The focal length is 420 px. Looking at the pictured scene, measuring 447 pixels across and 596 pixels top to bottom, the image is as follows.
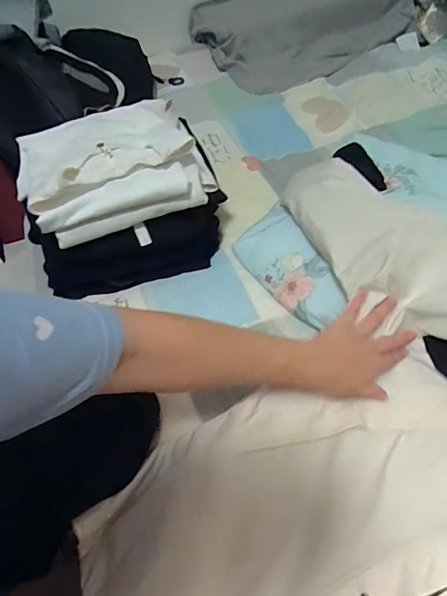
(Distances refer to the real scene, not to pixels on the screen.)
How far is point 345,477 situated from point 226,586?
0.555ft

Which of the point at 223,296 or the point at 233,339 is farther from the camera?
the point at 223,296

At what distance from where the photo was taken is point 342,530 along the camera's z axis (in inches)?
17.38

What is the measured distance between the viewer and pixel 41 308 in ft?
0.910

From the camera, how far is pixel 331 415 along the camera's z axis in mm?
500

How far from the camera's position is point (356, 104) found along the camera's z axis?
90.6cm

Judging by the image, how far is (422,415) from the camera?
0.502 metres

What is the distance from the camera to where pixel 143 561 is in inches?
17.19

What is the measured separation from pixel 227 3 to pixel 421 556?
1.326 meters

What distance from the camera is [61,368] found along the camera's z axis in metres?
0.278

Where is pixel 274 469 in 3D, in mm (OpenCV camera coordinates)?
(57, 191, 465)

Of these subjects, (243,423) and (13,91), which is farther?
(13,91)

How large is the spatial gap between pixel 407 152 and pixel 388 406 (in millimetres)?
531

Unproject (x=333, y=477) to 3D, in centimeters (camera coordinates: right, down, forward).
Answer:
(12.4, 20.2, 47.0)

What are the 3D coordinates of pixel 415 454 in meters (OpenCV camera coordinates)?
(0.223, 0.182, 0.484)

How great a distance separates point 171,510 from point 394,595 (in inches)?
9.29

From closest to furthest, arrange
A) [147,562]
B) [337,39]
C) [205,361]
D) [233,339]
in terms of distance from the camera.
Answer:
[205,361] → [233,339] → [147,562] → [337,39]

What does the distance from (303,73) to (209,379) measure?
3.112 ft

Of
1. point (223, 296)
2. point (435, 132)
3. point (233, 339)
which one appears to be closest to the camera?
point (233, 339)

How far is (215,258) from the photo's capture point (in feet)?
2.254

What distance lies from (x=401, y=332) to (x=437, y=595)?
0.274 m

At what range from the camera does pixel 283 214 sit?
0.685 metres

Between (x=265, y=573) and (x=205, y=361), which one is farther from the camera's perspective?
(x=265, y=573)
